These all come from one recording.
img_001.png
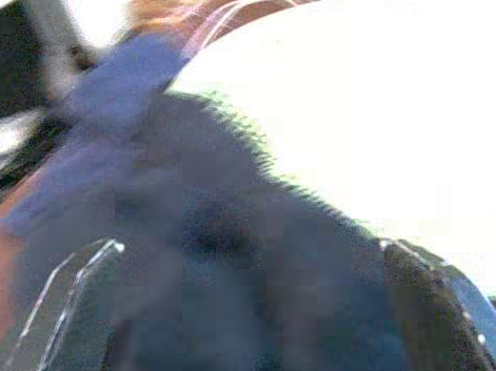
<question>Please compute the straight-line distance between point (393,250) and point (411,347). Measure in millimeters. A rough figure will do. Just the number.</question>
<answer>22</answer>
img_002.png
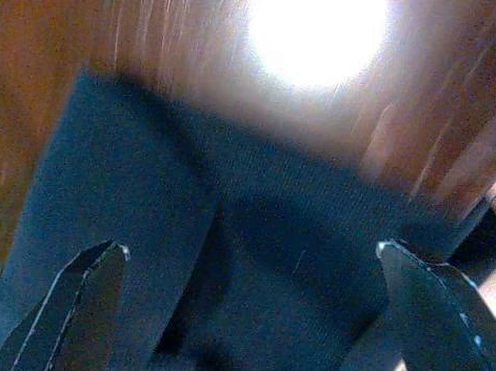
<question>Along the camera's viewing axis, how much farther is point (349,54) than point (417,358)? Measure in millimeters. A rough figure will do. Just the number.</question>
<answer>41</answer>
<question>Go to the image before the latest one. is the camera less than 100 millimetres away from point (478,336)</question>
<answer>yep</answer>
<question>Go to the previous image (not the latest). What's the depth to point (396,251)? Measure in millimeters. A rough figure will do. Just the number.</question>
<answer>101</answer>
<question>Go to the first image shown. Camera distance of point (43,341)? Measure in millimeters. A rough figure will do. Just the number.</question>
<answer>66</answer>
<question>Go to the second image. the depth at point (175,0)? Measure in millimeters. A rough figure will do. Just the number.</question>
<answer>139</answer>
